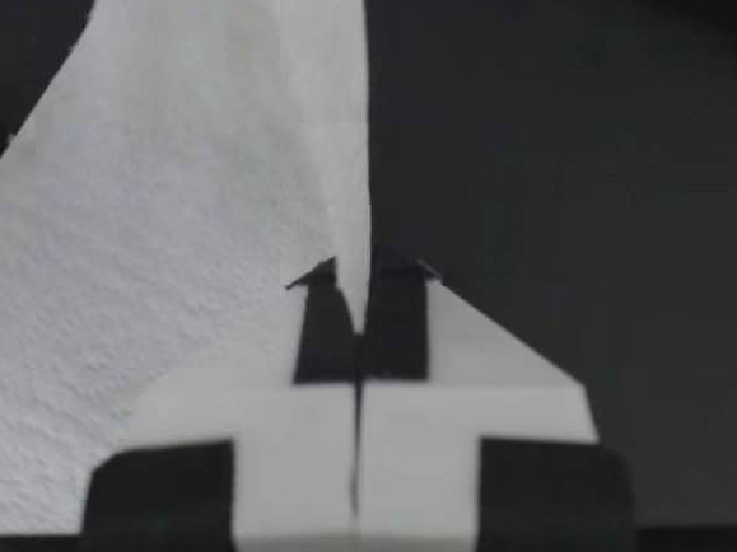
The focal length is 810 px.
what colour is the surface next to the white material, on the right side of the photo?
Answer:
dark grey or black
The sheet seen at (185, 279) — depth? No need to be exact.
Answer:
19 cm
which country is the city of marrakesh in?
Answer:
morocco
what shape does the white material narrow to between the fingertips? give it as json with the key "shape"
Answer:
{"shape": "point"}
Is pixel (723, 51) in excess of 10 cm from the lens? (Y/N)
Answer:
Y
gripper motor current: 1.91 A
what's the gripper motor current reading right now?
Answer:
1.91 A
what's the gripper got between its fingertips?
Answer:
a bit of white sheet
